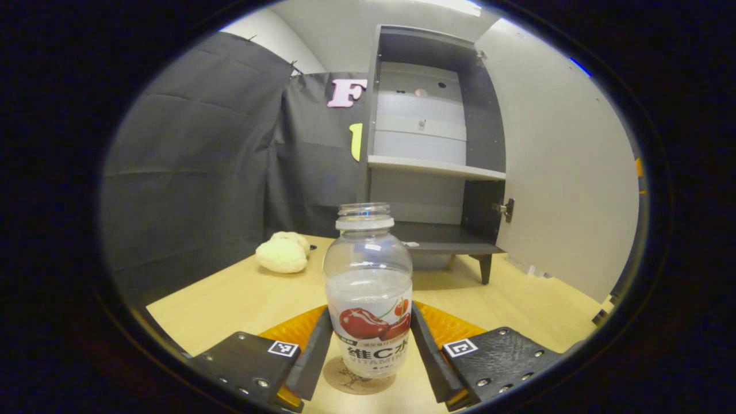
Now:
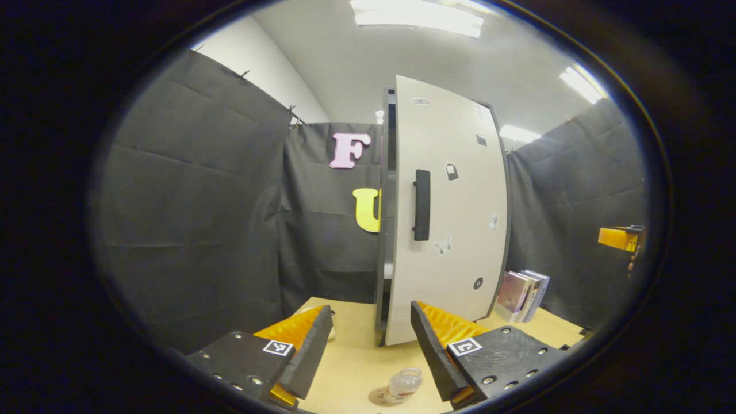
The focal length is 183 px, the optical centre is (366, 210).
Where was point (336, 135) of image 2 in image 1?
[335, 81]
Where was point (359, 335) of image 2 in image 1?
hidden
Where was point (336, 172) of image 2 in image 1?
[334, 111]
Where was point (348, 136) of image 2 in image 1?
[348, 81]
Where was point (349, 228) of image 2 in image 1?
[343, 160]
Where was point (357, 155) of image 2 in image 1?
[356, 96]
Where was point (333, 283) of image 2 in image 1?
[322, 221]
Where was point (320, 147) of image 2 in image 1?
[319, 91]
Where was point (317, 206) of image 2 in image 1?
[311, 138]
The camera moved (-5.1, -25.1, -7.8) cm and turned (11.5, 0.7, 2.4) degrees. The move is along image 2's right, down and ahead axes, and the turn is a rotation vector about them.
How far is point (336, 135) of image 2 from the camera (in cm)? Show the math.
Match in image 1: (335, 81)
Lens distortion: too large to triangulate
Estimated depth ≈ 148.3 cm
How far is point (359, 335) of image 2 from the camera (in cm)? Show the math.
Match in image 1: hidden, so can't triangulate
Estimated depth ≈ 57.0 cm
